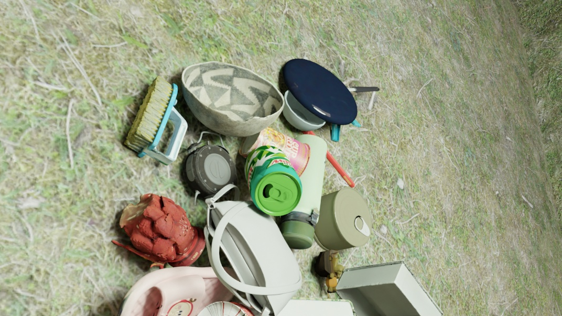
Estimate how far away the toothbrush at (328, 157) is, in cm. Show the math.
Edge pixels: (306, 131), (354, 186)
Real span across the line of sight: about 16.8 cm
Span in pixels = sqrt((354 - 306)^2 + (186 - 131)^2) = 73 px
Focal length: about 480 px
Distance from the camera = focal length * real span / span in pixels = 480 * 16.8 / 73 = 110.5 cm
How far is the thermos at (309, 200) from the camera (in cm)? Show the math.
Edge pixels: (315, 135), (293, 249)
Real span across the line of sight: about 22.9 cm
Span in pixels = sqrt((315 - 293)^2 + (249 - 135)^2) = 116 px
Distance from the camera = focal length * real span / span in pixels = 480 * 22.9 / 116 = 94.8 cm
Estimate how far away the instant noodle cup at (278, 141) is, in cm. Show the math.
Edge pixels: (244, 139), (308, 161)
Real span across the line of sight: about 12.8 cm
Span in pixels = sqrt((308 - 244)^2 + (161 - 139)^2) = 68 px
Distance from the camera = focal length * real span / span in pixels = 480 * 12.8 / 68 = 90.4 cm
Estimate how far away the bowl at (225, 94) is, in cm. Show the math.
Edge pixels: (184, 98), (284, 98)
Real span across the line of sight: about 17.5 cm
Span in pixels = 284 - 184 = 100 px
Distance from the camera = focal length * real span / span in pixels = 480 * 17.5 / 100 = 84.0 cm
